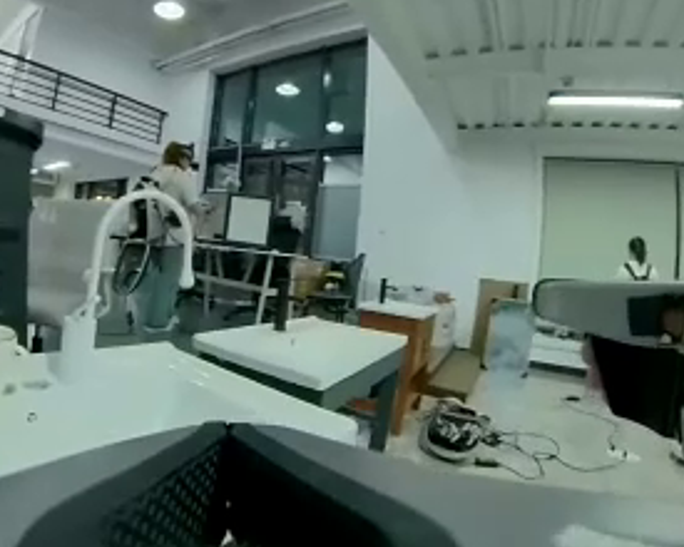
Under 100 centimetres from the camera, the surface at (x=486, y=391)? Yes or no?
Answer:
No.
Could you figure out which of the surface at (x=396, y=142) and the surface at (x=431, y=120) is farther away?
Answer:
The surface at (x=396, y=142).
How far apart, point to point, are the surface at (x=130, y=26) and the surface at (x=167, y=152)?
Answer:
409 centimetres.
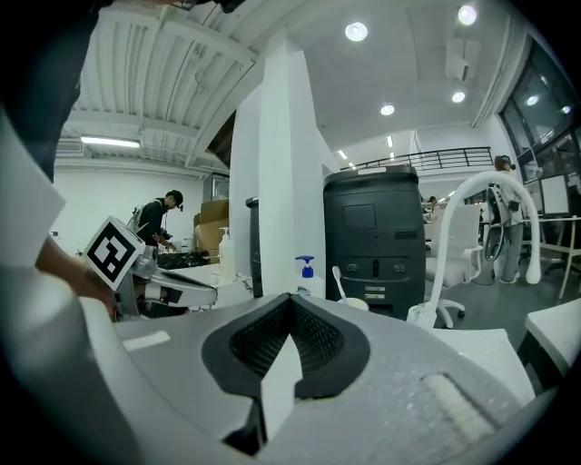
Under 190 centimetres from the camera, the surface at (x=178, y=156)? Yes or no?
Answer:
No.
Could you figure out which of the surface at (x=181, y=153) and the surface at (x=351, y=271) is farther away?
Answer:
The surface at (x=181, y=153).
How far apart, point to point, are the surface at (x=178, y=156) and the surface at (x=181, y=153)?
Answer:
25 centimetres.
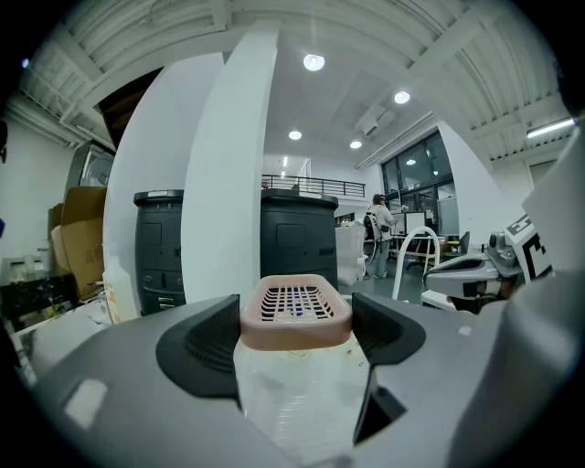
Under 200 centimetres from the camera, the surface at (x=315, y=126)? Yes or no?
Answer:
No.
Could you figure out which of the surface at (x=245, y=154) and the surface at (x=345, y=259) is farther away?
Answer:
The surface at (x=345, y=259).
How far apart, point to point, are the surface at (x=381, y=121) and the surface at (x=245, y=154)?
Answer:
539 centimetres.
